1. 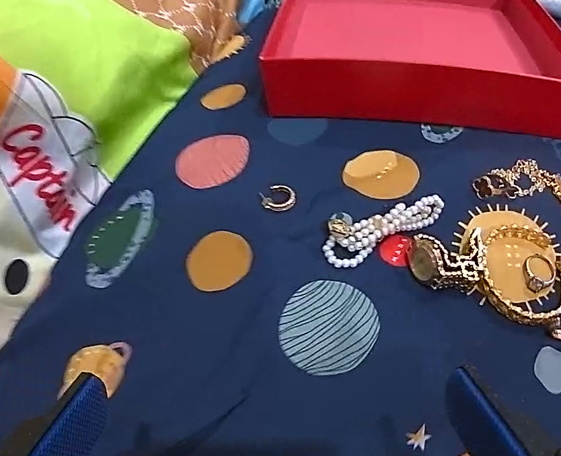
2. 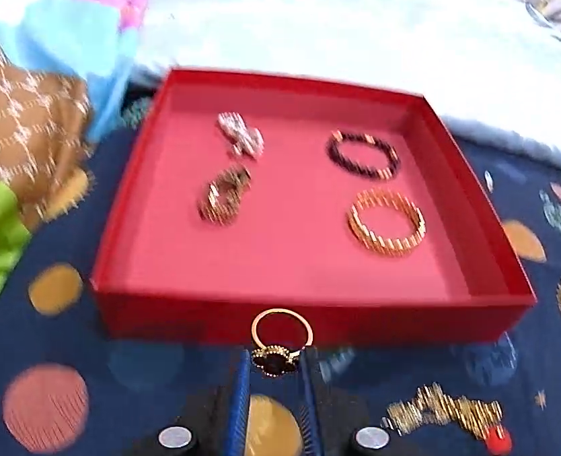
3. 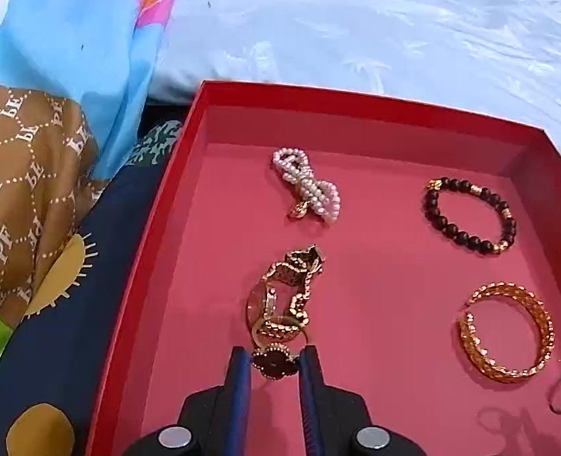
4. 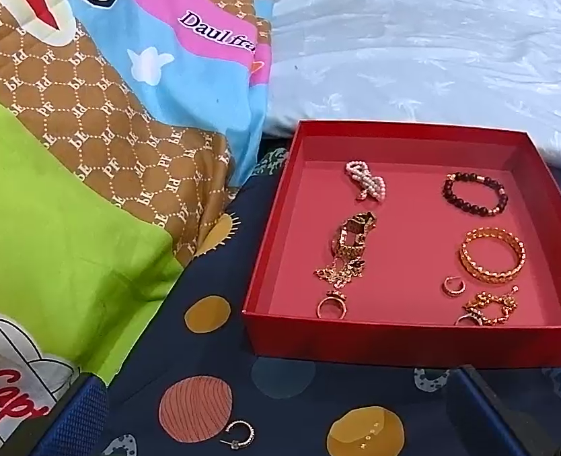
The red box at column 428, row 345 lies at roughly 229 mm from the camera.
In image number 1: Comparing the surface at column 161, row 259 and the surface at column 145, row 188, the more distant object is the surface at column 145, row 188.
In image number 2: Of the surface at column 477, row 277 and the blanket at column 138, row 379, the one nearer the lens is the blanket at column 138, row 379.
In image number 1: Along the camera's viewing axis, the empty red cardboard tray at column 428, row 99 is 253 mm out.
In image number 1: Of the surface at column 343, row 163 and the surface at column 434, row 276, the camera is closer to the surface at column 434, row 276.
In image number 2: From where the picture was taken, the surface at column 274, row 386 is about 206 mm away.
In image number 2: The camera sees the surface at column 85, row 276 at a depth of 235 mm.
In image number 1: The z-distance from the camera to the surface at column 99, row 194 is 281 mm.
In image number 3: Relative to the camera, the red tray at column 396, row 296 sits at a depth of 206 mm.
